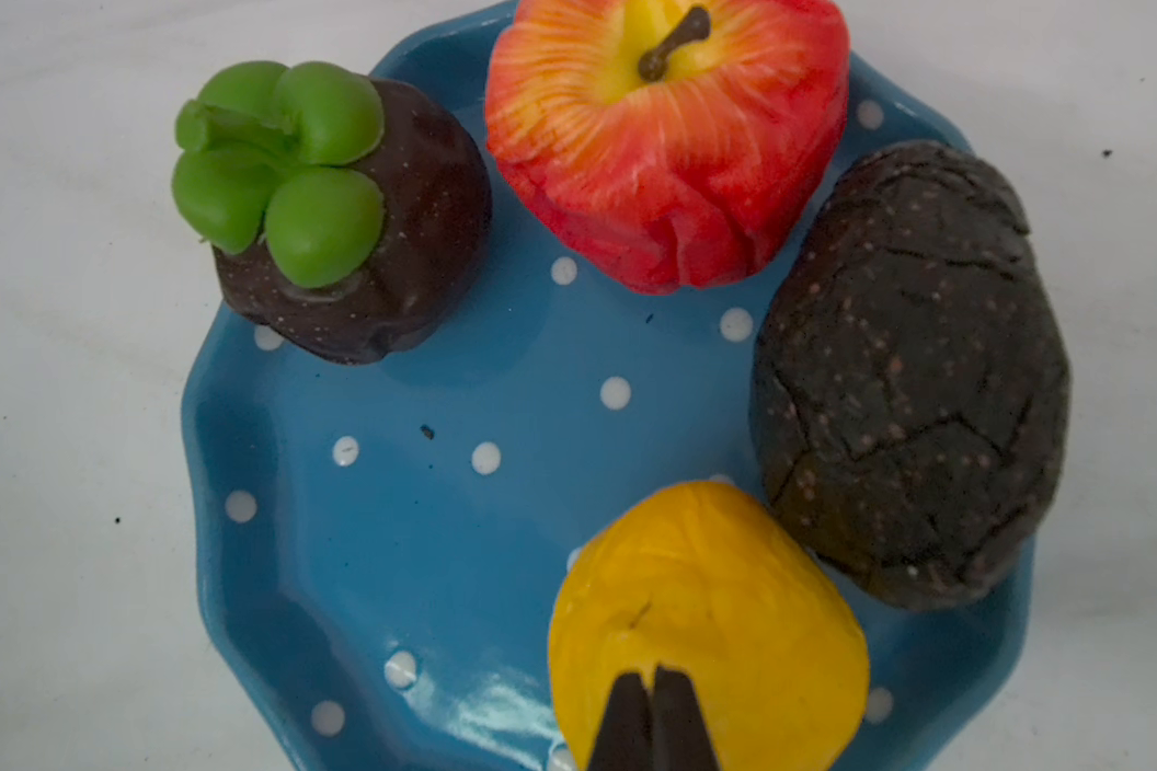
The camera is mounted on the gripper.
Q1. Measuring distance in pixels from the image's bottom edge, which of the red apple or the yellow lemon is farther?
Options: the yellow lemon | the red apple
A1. the red apple

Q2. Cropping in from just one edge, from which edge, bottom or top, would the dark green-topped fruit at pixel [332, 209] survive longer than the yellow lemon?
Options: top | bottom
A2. bottom

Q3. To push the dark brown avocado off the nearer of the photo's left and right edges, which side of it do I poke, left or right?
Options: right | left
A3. left

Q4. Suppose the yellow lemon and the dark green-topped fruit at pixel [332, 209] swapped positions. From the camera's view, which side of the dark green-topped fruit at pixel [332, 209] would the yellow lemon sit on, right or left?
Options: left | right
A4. left

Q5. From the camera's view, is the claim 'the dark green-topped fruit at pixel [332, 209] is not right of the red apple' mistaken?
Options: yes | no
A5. no

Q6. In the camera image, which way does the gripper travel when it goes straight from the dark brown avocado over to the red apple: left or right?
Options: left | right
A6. left

